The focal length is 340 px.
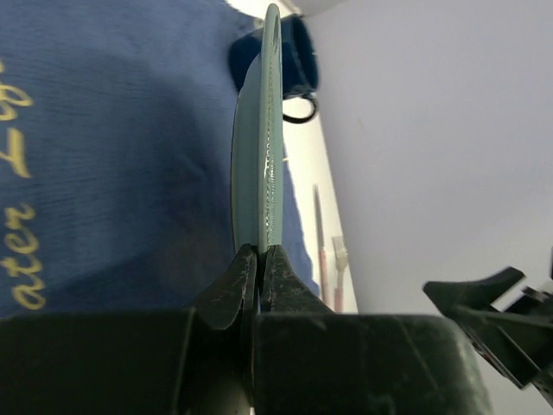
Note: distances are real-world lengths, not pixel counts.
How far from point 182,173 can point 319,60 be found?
0.600 meters

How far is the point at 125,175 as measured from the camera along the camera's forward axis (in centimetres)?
22.0

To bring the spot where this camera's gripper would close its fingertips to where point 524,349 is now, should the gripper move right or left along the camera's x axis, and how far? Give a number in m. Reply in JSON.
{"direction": "right", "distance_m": 0.228}

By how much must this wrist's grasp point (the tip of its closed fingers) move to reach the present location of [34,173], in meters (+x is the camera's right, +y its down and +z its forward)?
(-0.114, -0.035, 0.015)

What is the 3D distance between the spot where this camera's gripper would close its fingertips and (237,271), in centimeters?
4.2

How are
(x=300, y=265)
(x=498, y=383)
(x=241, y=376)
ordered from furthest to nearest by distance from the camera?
(x=498, y=383) > (x=300, y=265) > (x=241, y=376)

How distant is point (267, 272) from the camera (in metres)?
0.108

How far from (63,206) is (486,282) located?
42.3cm

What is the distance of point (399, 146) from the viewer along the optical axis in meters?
0.721

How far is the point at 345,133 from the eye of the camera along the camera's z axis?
0.762 meters

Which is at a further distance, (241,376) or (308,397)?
(241,376)

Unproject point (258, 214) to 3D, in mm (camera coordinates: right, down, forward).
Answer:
(-8, 1, 129)

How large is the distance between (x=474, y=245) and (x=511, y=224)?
0.078 meters

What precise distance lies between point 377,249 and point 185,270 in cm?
59.7

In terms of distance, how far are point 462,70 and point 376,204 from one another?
1.028 ft

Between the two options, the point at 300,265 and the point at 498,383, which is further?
the point at 498,383

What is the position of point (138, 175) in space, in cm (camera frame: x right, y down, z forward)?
(-9.6, -2.6, 23.1)

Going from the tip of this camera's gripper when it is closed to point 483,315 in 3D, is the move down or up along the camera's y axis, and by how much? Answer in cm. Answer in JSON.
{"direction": "down", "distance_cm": 7.9}

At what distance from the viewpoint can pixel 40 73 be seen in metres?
0.172

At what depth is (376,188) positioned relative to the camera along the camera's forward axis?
2.473 feet

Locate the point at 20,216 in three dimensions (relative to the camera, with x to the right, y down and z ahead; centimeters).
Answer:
(-12.1, 0.2, 15.6)

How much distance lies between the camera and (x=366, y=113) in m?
0.737

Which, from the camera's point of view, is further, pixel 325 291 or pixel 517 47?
pixel 517 47

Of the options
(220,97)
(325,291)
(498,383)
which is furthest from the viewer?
(498,383)

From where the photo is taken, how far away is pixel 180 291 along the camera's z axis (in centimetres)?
25.0

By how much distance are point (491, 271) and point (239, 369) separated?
773mm

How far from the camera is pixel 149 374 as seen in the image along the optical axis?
31 mm
